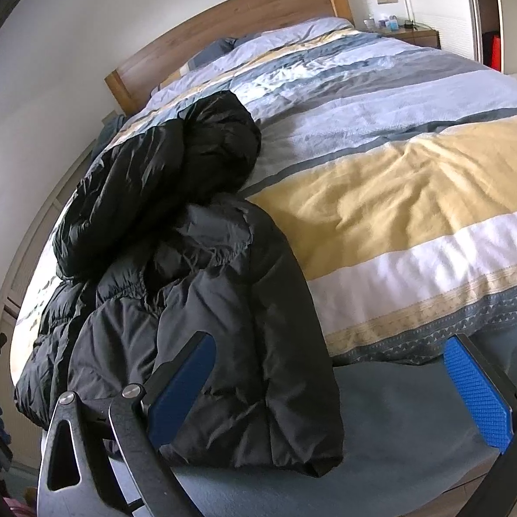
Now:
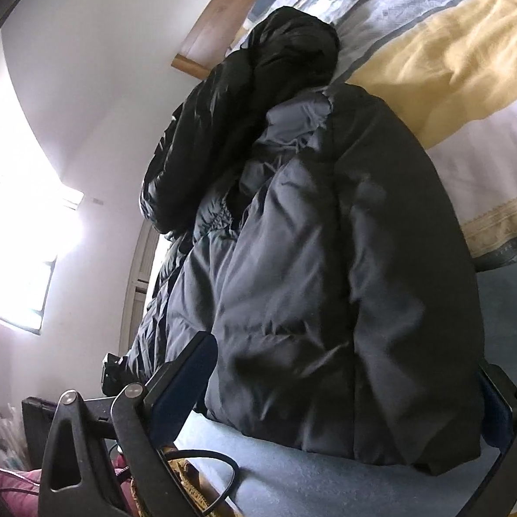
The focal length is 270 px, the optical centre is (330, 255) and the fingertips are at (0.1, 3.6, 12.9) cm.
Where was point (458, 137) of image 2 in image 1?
[332, 277]
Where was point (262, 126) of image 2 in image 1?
[182, 210]
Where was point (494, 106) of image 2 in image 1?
[362, 257]
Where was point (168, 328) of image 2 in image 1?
[72, 373]
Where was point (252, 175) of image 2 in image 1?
[169, 260]
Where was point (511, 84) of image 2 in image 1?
[379, 242]
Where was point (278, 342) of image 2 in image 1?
[216, 400]
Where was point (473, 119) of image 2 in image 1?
[345, 266]
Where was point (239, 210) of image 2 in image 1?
[152, 286]
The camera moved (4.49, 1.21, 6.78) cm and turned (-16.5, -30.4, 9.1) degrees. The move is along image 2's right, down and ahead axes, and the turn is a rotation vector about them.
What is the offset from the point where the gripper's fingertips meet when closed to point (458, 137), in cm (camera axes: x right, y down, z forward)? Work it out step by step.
Same point in image 1: (332, 277)
Lens distortion: too large to triangulate
Depth by eye ≈ 13.5 cm
Right of the camera ≈ 7.6 cm
Down from the camera ≈ -7.0 cm
From the fingertips = (right, down, depth) - fingertips = (7.6, -7.0, 13.5) - (0.1, 3.6, 12.9) = (7.5, -10.6, 0.6) cm
Is that point where the fingertips would close? no
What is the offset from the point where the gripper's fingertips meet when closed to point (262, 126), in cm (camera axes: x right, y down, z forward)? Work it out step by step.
Same point in image 1: (182, 210)
Lens distortion: too large to triangulate
Depth by eye ≈ 26.9 cm
Right of the camera ≈ -7.6 cm
Down from the camera ≈ -14.5 cm
From the fingertips = (right, down, depth) - fingertips = (-7.6, -14.5, 26.9) - (0.1, 3.6, 12.9) = (-7.7, -18.1, 14.0) cm
Is that point where the fingertips would close? no
